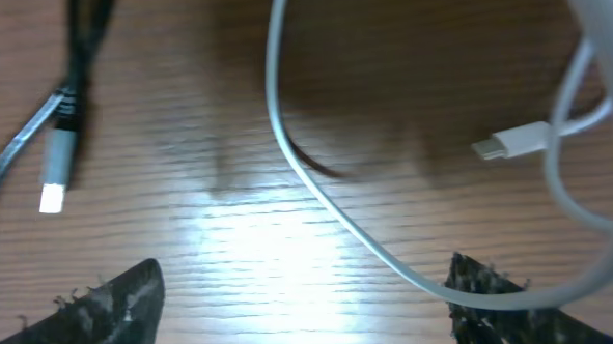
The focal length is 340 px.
How far off is point (258,213) from whoever took this picture? No need to be exact.
Answer:
Around 5 inches.
Between point (258,213) and point (350,12), what's the distance? No need to be exact.
Answer:
Around 3 inches.
Depth to point (350,12), please. No need to be exact.
Answer:
Around 4 inches.
